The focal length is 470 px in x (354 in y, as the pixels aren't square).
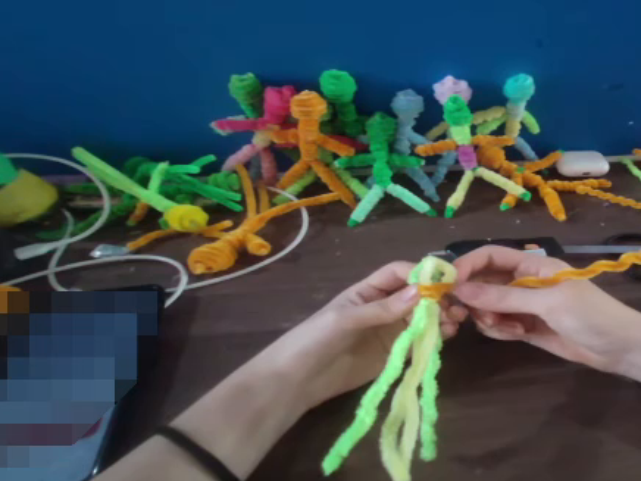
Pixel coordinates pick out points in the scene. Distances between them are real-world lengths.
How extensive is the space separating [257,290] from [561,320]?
0.763 ft

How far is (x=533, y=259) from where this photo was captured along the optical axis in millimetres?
248

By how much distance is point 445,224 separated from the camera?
402 mm

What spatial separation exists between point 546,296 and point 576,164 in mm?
277

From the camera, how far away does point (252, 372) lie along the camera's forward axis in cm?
27.1

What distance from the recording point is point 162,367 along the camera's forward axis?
342 millimetres

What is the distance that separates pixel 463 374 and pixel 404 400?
0.084 metres

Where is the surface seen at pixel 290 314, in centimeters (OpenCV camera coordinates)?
(-1.6, 6.9, 35.6)

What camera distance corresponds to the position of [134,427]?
0.300 m

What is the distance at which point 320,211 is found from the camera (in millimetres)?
444

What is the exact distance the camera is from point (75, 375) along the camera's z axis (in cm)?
35.2

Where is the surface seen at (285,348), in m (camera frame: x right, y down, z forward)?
(-0.014, 0.076, 0.271)

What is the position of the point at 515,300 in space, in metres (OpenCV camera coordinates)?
(0.098, 0.042, 0.225)

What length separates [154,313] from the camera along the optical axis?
380 millimetres

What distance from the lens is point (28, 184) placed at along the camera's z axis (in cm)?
46.6
